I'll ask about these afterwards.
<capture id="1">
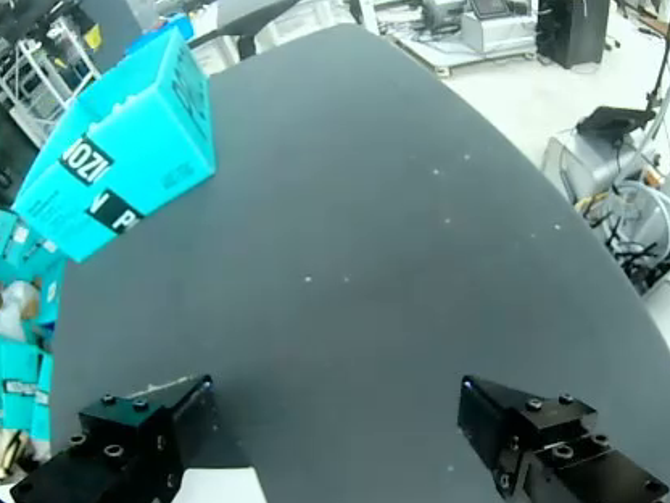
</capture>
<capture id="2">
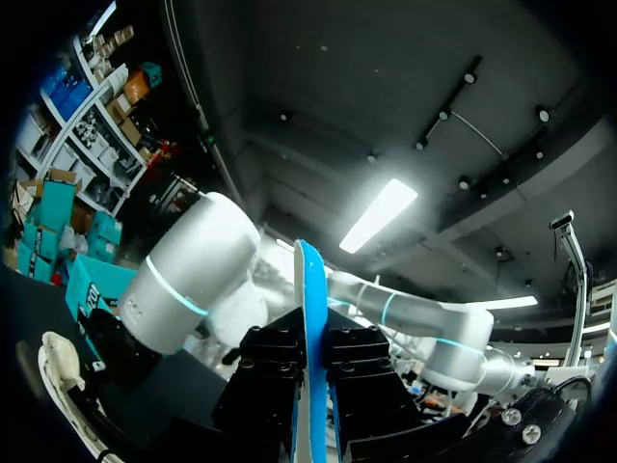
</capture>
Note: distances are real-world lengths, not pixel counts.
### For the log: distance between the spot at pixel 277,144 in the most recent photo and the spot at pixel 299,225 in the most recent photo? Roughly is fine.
Around 2.65 m.

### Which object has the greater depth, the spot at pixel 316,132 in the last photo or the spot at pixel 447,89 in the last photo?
The spot at pixel 316,132 in the last photo is further away.

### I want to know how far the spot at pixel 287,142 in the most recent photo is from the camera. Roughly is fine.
Around 2.81 m.

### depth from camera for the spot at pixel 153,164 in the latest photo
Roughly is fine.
I'd estimate 2.64 m.

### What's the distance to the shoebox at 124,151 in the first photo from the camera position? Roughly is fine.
I'd say 0.35 m.

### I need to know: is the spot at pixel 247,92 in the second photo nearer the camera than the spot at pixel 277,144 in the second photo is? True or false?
true

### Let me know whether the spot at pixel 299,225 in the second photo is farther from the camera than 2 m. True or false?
true

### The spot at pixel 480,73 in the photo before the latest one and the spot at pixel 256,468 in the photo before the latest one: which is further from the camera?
The spot at pixel 480,73 in the photo before the latest one, it's more distant.

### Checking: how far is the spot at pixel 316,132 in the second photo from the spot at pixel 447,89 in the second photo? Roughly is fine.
It comes to 1.73 m.

